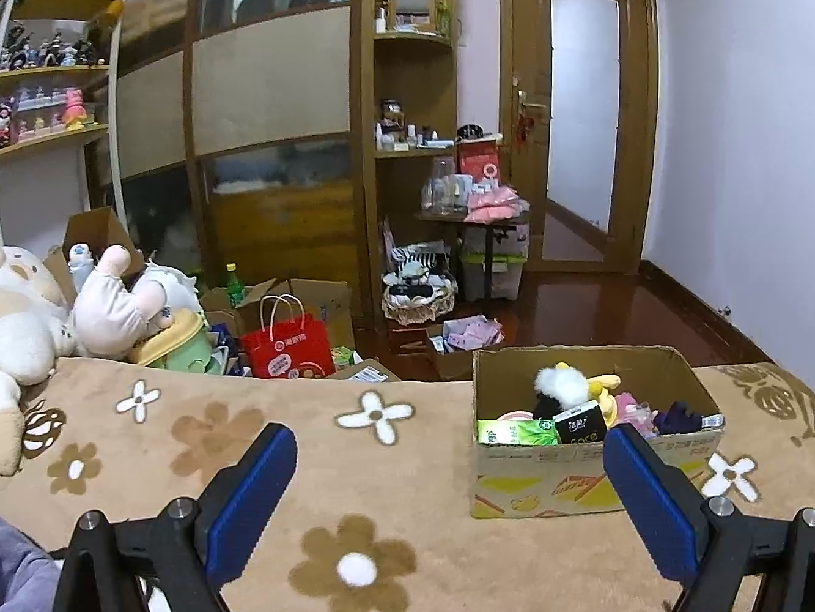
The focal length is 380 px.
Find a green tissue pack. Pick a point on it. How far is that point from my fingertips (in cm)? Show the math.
Where the fingertips would meet: at (450, 418), depth: about 13.1 cm
Green tissue pack: at (517, 432), depth: about 32.3 cm
Forward = object depth - fingertip depth = 32.3 - 13.1 = 19.2 cm
Right of the fingertips: about 6.0 cm
Down from the fingertips: about 6.6 cm
Total distance = sqrt(forward^2 + right^2 + down^2) = sqrt(19.2^2 + 6.0^2 + 6.6^2) = 21.2 cm
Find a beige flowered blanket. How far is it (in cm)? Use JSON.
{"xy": [358, 508], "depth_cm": 33.9}
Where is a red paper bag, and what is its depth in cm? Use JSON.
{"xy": [285, 346], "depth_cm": 93.4}
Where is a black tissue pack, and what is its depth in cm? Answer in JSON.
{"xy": [579, 429], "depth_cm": 32.9}
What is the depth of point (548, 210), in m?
1.98
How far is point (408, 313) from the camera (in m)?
1.31
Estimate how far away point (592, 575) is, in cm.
26.4
